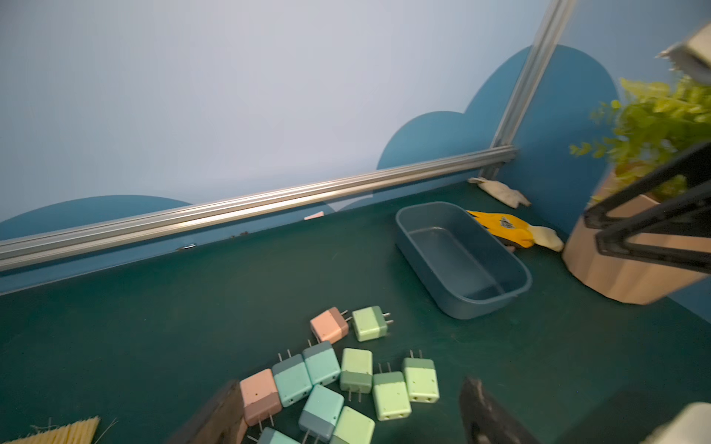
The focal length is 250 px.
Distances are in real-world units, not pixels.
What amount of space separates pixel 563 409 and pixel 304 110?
1.898ft

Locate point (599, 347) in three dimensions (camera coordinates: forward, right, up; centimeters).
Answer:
(38.2, 38.3, -15.8)

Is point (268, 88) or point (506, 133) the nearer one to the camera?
point (268, 88)

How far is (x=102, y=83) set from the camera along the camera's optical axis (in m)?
0.331

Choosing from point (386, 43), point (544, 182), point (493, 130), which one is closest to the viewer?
point (386, 43)

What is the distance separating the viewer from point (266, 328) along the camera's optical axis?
37.2cm

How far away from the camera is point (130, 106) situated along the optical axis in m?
0.356

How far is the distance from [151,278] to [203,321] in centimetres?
13.7

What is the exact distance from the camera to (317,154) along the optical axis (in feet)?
1.708

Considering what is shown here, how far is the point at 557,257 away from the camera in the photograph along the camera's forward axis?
513 mm

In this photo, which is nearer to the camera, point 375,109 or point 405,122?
point 375,109

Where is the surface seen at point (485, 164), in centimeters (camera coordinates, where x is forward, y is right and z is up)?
(66.2, 35.6, 18.2)

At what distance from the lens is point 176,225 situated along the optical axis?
0.427 m

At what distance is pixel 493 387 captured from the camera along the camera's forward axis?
0.334 m

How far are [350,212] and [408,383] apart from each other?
0.351m

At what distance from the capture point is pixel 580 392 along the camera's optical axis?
33.6 centimetres

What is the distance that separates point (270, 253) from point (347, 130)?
0.281 m

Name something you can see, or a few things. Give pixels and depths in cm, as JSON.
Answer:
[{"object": "plugs", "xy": [355, 370], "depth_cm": 31.5}, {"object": "yellow glove", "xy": [504, 226], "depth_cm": 51.5}, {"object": "pink plug", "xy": [259, 396], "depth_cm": 28.8}]
